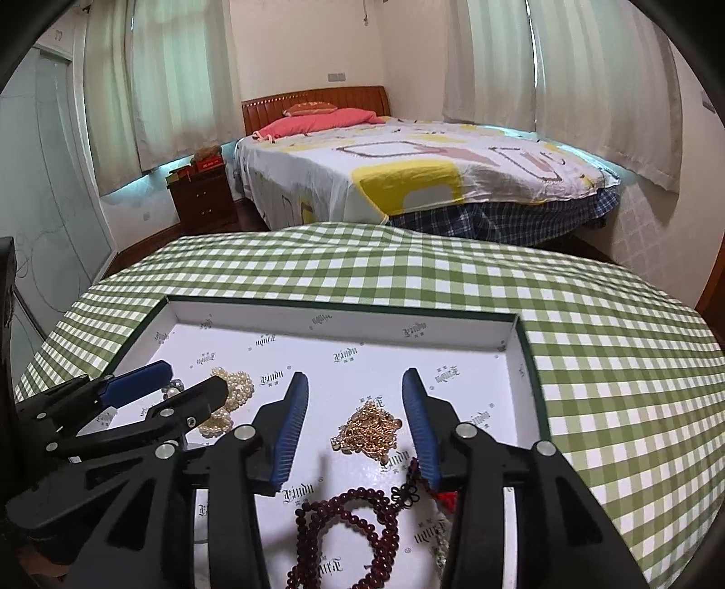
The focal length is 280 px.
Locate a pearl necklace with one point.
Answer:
[229, 401]

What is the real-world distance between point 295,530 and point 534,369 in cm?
16.8

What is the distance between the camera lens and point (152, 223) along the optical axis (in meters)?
1.876

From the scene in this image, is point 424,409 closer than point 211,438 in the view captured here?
Yes

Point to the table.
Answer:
(612,363)

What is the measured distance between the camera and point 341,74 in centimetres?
189.9

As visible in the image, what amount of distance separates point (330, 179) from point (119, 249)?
2.513 m

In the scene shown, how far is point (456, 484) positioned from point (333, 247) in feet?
1.019

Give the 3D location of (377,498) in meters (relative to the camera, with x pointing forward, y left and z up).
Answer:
(0.118, -0.012, -0.096)

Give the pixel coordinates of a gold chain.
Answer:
(369, 431)

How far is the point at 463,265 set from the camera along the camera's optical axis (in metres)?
0.277

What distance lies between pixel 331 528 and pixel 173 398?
107mm

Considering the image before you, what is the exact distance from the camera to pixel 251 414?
0.581ft

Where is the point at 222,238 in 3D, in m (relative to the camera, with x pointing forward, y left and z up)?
(0.482, 0.252, 0.140)

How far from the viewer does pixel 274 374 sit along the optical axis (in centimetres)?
20.3

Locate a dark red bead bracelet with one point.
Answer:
(349, 530)

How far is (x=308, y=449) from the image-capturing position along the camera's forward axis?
156 millimetres

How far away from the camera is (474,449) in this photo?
0.217ft

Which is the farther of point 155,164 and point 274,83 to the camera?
point 274,83

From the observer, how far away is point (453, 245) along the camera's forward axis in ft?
1.216

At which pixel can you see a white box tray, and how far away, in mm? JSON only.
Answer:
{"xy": [345, 313], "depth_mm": 210}

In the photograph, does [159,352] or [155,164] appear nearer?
[159,352]
